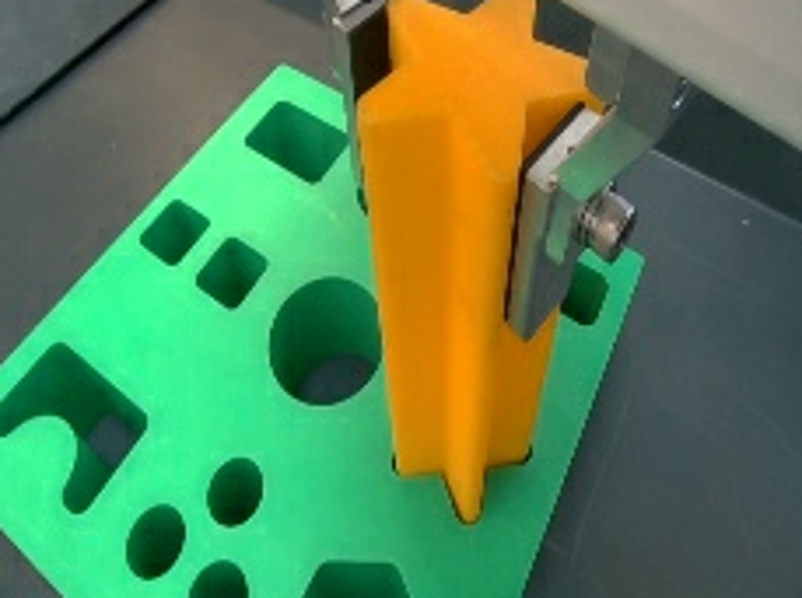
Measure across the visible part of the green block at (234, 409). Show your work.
Real size ≈ 23.2 cm
Endpoints: (55, 312), (529, 568)
Apparent size = √((529 - 55)² + (568 - 312)²) = 539 px
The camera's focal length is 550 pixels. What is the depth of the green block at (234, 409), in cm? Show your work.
Depth = focal length × real size / apparent size = 550 × 23.2 / 539 = 23.7 cm
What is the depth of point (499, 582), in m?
0.205
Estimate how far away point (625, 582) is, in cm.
25.5
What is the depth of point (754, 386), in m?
0.300
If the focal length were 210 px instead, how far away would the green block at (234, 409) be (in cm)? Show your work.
Depth = focal length × real size / apparent size = 210 × 23.2 / 539 = 9.0 cm
